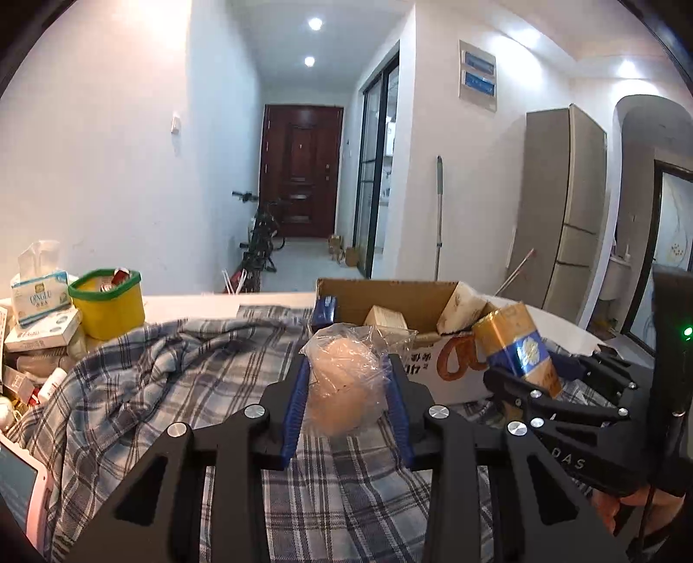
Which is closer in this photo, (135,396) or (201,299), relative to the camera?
(135,396)

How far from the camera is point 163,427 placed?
194 mm

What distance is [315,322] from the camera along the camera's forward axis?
8.86 inches

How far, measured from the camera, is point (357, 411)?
11.2 centimetres

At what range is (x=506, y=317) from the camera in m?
0.17

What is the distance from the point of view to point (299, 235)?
13.481 feet

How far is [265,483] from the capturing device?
16.9 cm

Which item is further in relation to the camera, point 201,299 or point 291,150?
point 291,150

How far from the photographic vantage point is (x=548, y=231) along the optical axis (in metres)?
1.34

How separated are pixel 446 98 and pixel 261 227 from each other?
1.82 m

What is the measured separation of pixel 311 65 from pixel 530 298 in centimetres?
330.8

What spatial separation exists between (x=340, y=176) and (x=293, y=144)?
88.7 cm

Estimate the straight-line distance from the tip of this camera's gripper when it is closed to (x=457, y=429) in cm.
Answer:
7.3

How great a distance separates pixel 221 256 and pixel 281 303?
1.77 metres

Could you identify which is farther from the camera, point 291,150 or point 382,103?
point 291,150

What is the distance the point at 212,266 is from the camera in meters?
1.77

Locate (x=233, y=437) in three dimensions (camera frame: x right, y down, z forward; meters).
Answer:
(-0.031, 0.040, 0.061)

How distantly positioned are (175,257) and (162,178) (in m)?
0.41

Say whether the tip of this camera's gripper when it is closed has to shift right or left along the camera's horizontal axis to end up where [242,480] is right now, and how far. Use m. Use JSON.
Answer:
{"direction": "left", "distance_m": 0.024}

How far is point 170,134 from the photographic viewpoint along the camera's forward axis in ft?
2.86

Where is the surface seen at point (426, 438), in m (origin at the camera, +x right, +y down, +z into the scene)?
(0.024, 0.043, 0.067)

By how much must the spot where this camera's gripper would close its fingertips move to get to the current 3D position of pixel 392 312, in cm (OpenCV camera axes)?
(5.9, -0.8, 20.8)

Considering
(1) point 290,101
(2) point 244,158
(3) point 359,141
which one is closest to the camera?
(2) point 244,158

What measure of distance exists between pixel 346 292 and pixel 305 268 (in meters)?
2.66

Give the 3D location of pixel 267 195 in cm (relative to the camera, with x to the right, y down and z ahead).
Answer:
(-121.6, -148.3, 376.8)

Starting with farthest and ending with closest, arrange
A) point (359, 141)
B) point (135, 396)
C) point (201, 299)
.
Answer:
1. point (359, 141)
2. point (201, 299)
3. point (135, 396)

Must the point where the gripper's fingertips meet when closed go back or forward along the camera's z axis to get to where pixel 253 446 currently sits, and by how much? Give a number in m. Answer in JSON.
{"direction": "back", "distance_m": 0.068}
